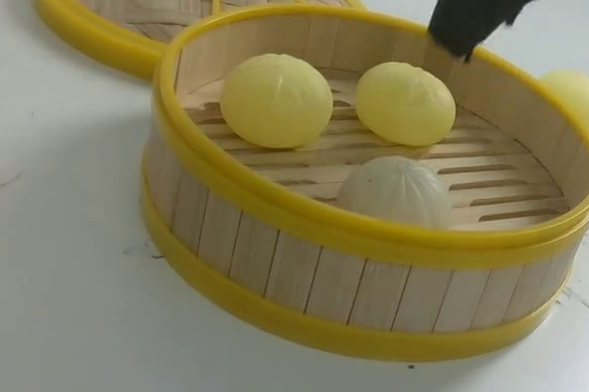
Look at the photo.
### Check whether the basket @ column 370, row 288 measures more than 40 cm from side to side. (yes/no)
No.

